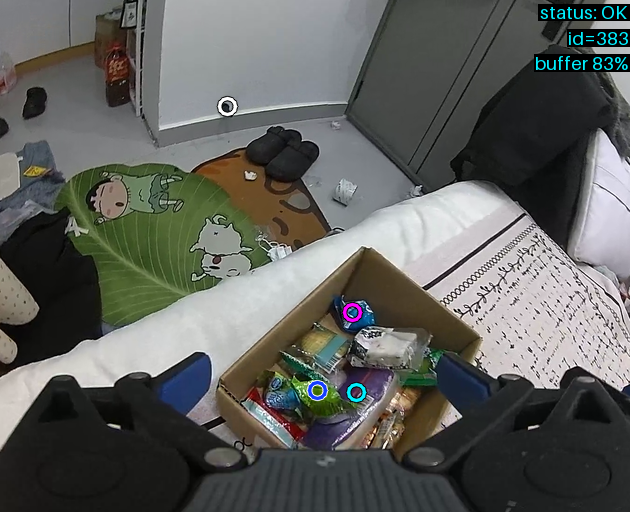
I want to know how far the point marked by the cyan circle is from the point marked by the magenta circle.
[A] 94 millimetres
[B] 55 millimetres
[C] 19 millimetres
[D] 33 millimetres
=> A
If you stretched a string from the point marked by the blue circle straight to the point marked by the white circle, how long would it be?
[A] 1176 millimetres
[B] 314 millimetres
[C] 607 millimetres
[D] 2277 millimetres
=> A
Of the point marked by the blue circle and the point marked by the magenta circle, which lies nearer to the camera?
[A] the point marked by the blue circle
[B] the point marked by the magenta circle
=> A
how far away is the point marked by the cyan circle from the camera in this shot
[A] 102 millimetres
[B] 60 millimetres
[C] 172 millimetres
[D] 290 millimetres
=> D
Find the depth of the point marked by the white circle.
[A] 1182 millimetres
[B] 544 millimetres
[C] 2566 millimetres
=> A
